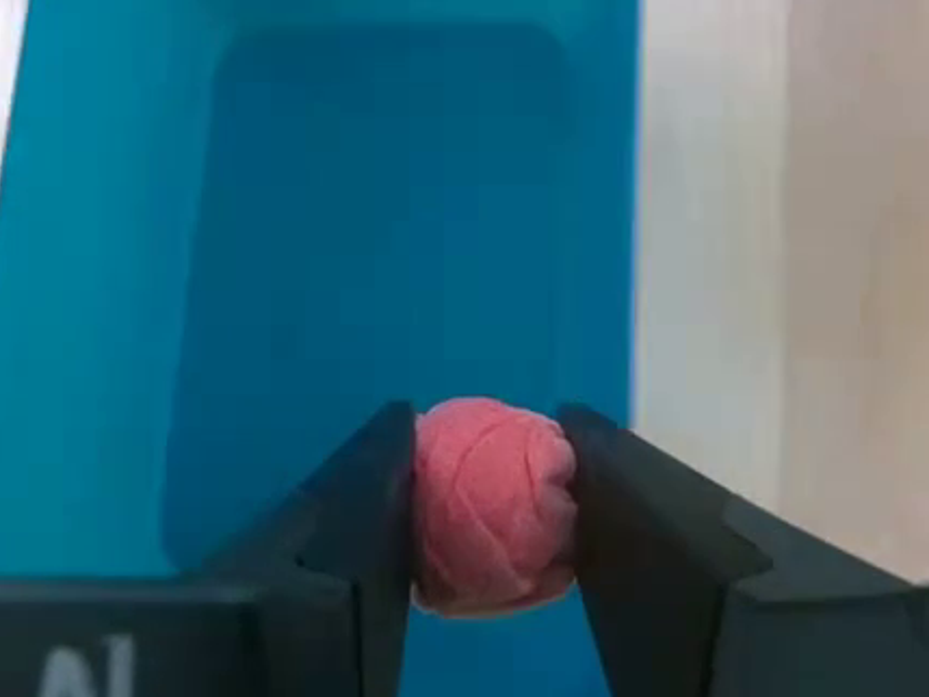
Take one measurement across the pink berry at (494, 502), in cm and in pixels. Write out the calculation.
Actual size: about 2.8 cm
Edge pixels: (494, 399), (494, 613)
Size in pixels = 613 - 399 = 214 px
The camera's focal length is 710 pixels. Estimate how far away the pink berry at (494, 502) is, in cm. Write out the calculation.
Distance from the camera = focal length * actual size / size in pixels = 710 * 2.8 / 214 = 9.3 cm
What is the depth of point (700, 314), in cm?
18.6
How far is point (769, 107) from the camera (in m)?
0.192
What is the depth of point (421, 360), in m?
0.193
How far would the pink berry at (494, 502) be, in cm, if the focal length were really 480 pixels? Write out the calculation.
Distance from the camera = focal length * actual size / size in pixels = 480 * 2.8 / 214 = 6.3 cm
